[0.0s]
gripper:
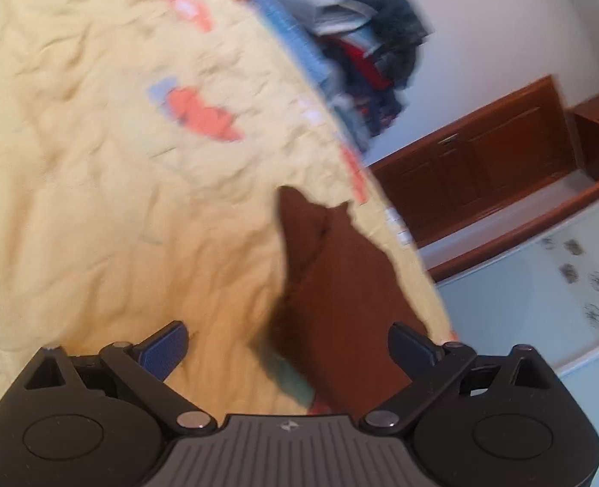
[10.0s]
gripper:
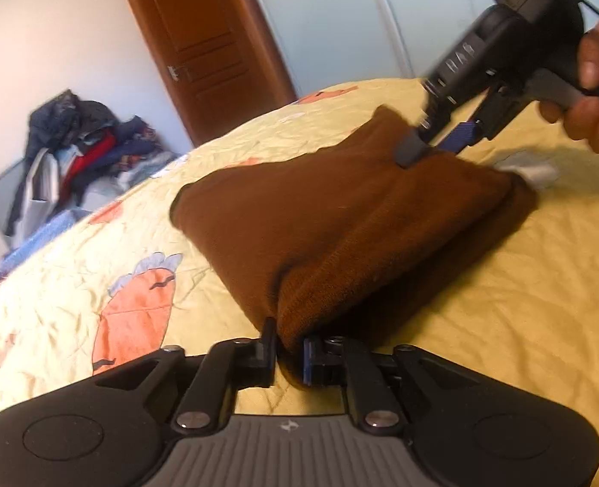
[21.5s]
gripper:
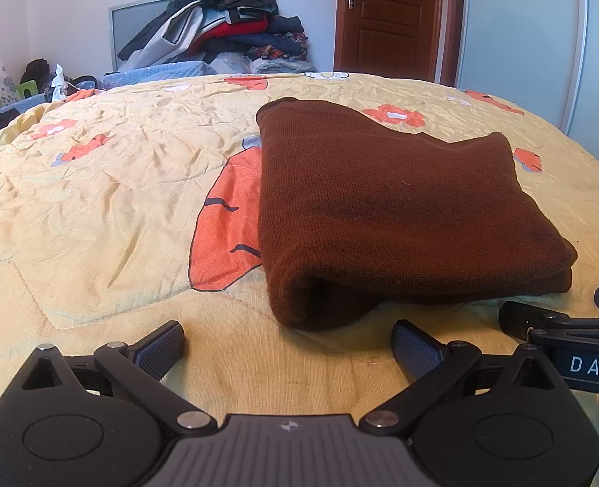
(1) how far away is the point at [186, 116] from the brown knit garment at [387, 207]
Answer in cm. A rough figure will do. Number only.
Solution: 35
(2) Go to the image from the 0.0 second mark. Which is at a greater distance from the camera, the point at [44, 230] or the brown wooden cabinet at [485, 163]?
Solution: brown wooden cabinet at [485, 163]
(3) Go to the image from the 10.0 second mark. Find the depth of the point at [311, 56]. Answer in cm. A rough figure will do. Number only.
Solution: 127
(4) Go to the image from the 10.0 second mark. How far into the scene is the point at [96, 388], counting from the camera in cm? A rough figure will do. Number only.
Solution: 6
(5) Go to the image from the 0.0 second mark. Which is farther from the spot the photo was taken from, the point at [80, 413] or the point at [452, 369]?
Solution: point at [452, 369]
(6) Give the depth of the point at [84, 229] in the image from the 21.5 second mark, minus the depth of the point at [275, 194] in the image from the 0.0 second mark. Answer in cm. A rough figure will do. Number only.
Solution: -9
